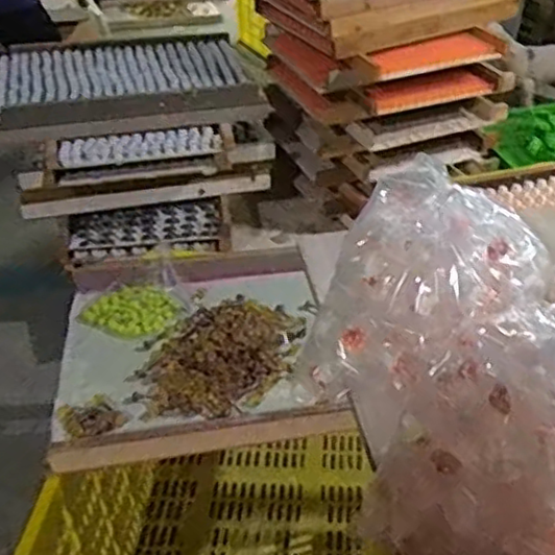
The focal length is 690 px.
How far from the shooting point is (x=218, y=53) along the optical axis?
5.112 feet

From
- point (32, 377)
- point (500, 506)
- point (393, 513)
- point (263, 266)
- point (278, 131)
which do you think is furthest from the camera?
point (278, 131)

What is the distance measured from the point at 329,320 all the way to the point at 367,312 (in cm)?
5.0

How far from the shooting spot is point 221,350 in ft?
3.49

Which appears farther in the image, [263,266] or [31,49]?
[31,49]

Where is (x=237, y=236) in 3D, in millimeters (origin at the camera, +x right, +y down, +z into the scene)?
(-84, -99, 1615)

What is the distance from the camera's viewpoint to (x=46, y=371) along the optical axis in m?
1.47

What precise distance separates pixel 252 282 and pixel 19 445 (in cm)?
53.5

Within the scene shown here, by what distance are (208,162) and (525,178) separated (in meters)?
0.66

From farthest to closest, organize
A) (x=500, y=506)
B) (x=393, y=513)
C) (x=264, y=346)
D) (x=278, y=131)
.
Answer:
(x=278, y=131), (x=264, y=346), (x=393, y=513), (x=500, y=506)

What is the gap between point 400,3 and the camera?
144.7 centimetres

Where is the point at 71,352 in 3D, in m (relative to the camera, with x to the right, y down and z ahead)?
(-0.292, 0.104, 1.069)

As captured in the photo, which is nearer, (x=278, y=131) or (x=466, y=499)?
(x=466, y=499)

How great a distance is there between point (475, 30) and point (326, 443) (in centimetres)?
102.5

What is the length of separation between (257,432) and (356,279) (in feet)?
1.47

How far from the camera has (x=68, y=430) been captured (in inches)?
38.19

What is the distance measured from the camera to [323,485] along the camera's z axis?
1.31 meters

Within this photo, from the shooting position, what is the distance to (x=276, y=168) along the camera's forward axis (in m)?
1.73

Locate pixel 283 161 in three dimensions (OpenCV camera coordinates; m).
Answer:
(0.022, -0.296, 1.742)

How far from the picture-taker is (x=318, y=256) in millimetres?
776

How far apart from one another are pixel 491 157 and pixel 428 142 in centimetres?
26.4

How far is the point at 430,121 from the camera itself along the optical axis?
1588 millimetres

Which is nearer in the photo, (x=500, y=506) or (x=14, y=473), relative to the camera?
(x=500, y=506)
